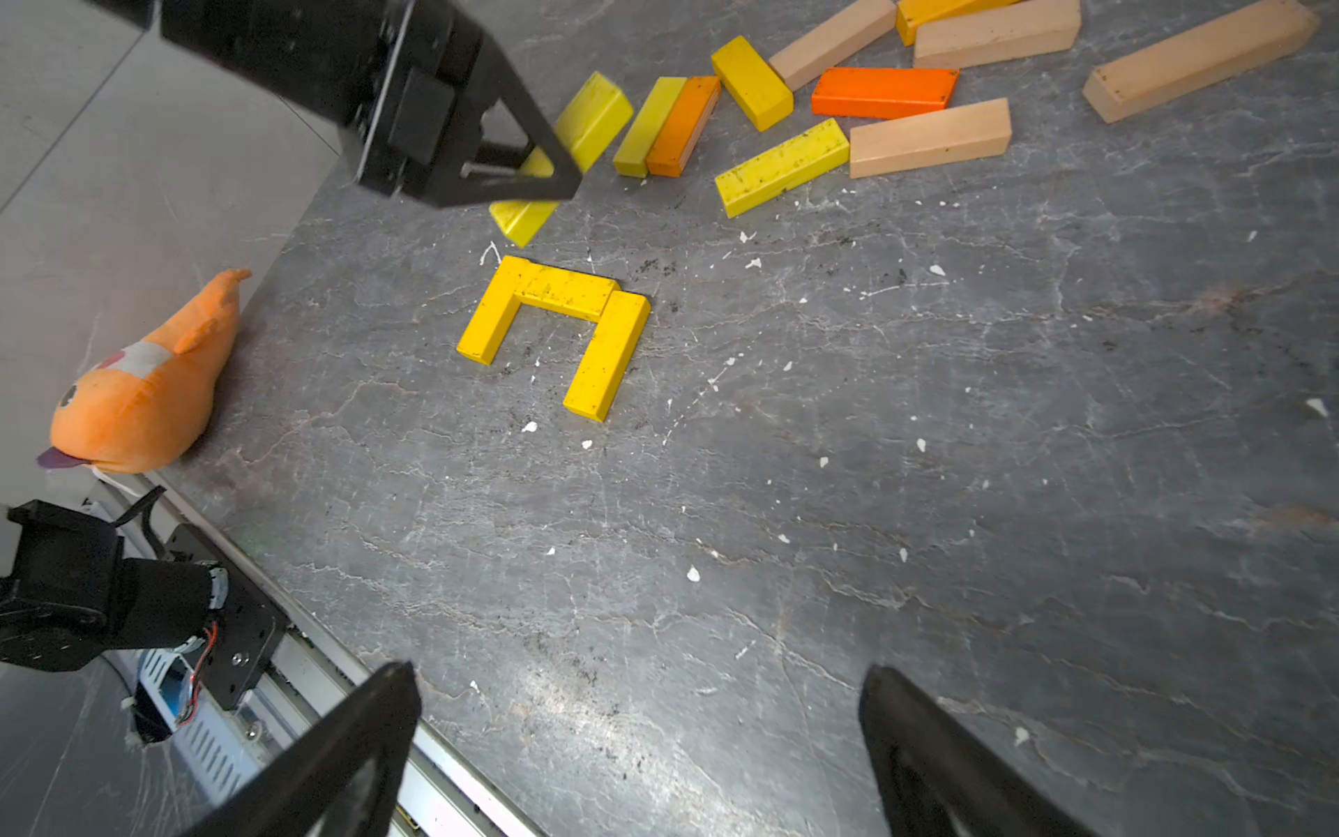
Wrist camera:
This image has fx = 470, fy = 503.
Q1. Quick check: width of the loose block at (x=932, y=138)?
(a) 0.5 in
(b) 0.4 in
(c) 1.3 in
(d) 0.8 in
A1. c

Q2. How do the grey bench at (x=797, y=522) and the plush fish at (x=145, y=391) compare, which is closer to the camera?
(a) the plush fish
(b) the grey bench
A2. b

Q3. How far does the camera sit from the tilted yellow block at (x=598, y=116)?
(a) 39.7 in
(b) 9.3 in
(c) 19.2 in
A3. b

